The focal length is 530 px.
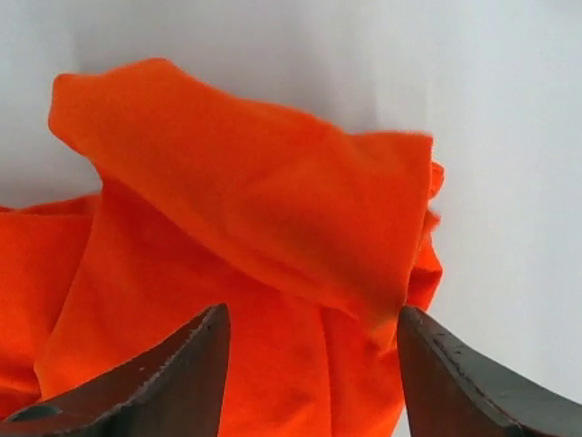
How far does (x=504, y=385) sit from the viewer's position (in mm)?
86

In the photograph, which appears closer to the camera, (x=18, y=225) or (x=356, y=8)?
(x=18, y=225)

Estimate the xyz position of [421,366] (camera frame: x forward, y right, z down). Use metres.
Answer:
(0.114, 0.029, 0.033)

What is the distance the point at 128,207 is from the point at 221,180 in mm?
49

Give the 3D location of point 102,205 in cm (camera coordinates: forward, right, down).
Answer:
(20.8, -7.3, -0.5)

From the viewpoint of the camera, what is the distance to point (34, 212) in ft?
0.73

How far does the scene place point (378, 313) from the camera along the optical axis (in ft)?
0.58

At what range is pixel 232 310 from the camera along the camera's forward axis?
0.20m

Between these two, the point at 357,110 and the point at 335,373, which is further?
the point at 357,110

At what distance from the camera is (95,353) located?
0.19 metres

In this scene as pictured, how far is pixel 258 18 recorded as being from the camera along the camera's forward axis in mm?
239

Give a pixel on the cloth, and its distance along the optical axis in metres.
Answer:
(311, 334), 0.201 metres

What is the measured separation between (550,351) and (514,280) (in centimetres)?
5.4

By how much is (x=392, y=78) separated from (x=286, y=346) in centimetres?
13.8

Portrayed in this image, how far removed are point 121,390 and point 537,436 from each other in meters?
0.06

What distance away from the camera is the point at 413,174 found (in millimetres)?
189

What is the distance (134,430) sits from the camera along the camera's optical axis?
73 mm
